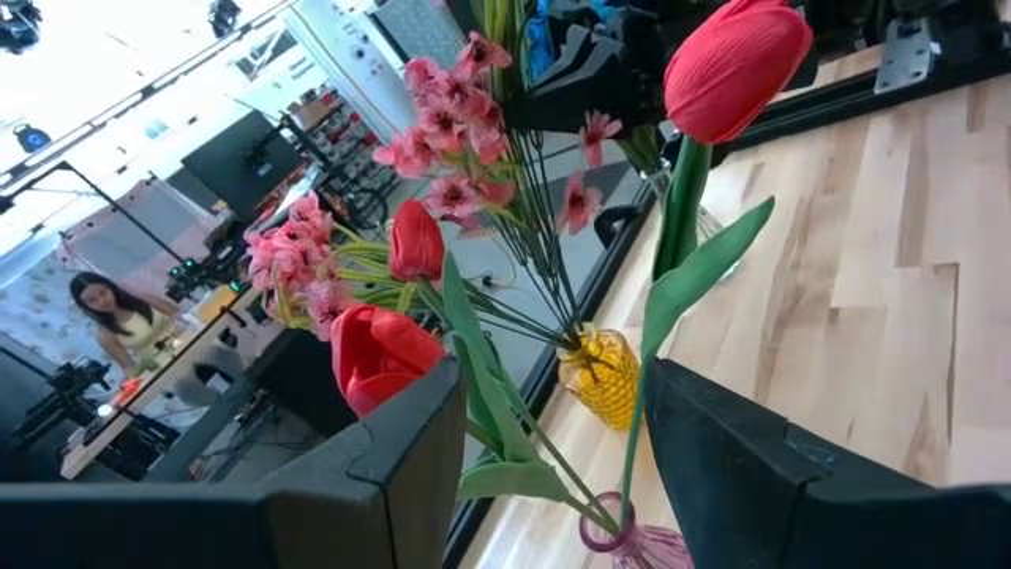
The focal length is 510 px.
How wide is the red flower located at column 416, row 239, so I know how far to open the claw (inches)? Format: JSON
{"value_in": 1.0}
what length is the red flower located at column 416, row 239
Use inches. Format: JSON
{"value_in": 1.7}
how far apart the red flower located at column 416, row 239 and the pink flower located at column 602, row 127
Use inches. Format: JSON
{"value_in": 5.4}
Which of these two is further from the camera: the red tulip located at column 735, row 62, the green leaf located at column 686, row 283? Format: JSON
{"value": "green leaf"}
